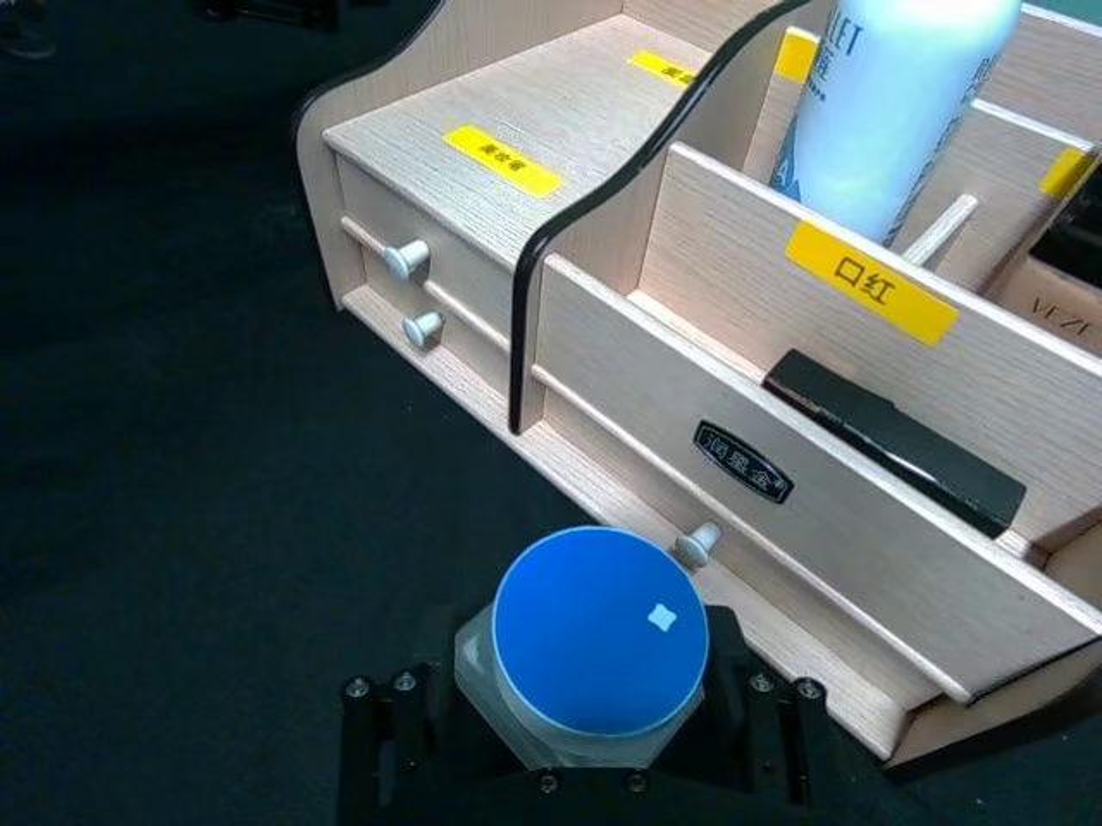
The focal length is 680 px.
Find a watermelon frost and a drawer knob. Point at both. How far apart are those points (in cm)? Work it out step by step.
Watermelon frost: at (598, 641), depth ≈ 16.5 cm
Drawer knob: at (696, 546), depth ≈ 21.5 cm
Difference across the image ≈ 3.7 cm
Depth difference = 21.5 - 16.5 = 5.0 cm
Straight-line distance = sqrt(difference across the image^2 + depth difference^2) = sqrt(3.7^2 + 5.0^2) = 6.2 cm
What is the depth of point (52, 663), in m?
0.21
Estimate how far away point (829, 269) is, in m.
0.20
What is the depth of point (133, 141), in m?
0.38
